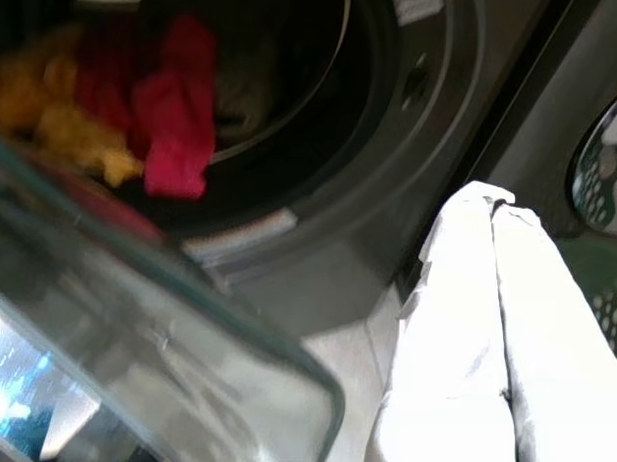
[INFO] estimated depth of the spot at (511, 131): 0.687 m
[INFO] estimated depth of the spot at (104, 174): 0.745 m
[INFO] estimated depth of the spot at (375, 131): 0.677 m
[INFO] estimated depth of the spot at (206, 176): 0.778 m
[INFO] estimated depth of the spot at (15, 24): 0.918 m
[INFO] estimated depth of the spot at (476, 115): 0.648 m
